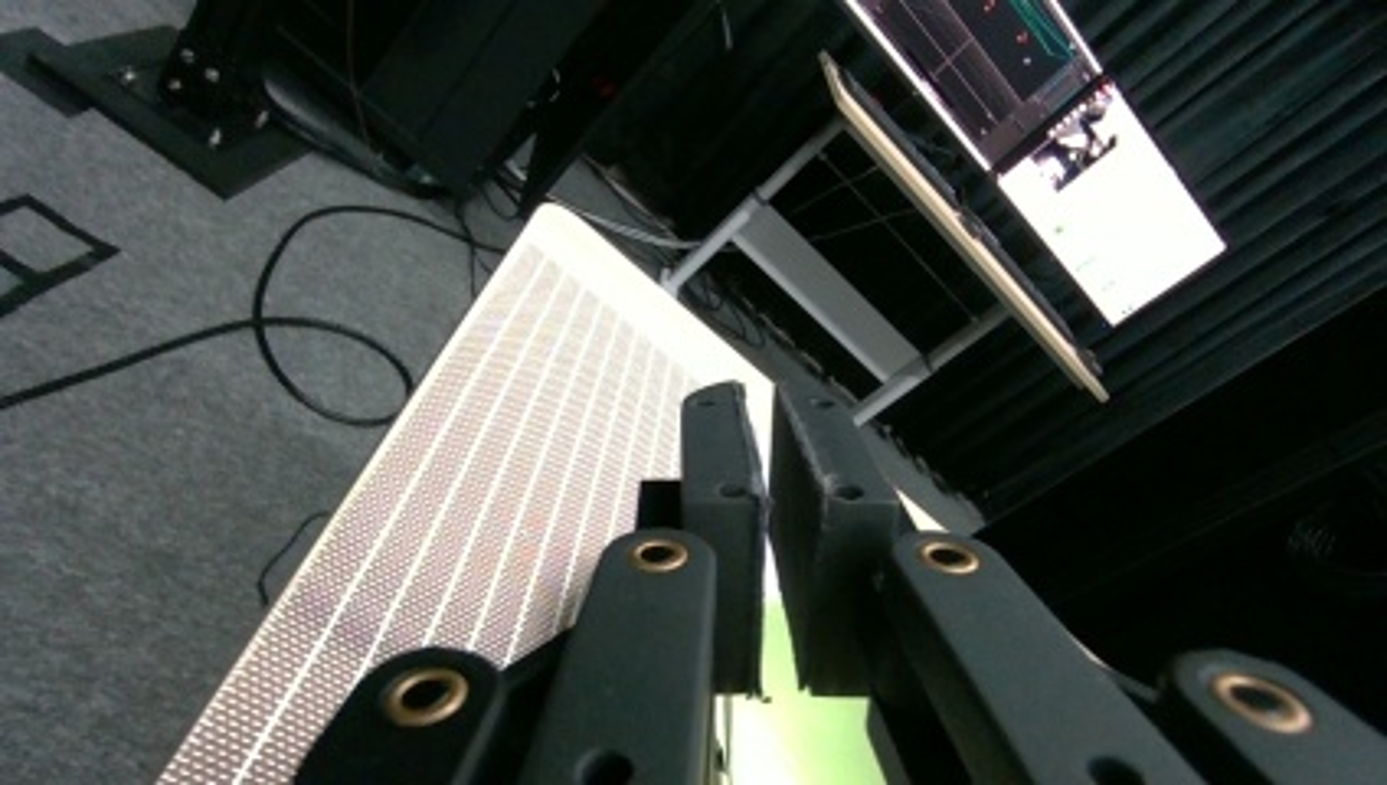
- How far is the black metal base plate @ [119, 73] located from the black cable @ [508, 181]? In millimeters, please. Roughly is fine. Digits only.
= 816
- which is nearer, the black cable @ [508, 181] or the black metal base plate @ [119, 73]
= black metal base plate
